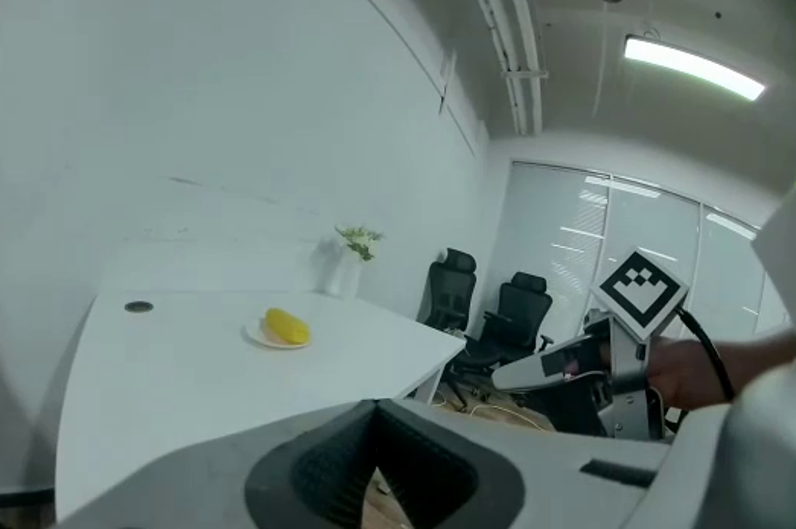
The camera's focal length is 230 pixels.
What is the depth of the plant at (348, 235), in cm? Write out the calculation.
Real span ≈ 14.7 cm
Edge pixels: (337, 230), (370, 246)
Apparent span = √((370 − 337)² + (246 − 230)²) = 37 px
Depth = focal length × real span ÷ apparent span = 230 × 14.7 ÷ 37 = 91.4 cm
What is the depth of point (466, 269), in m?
2.017
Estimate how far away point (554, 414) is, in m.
0.168
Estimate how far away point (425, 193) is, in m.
1.502
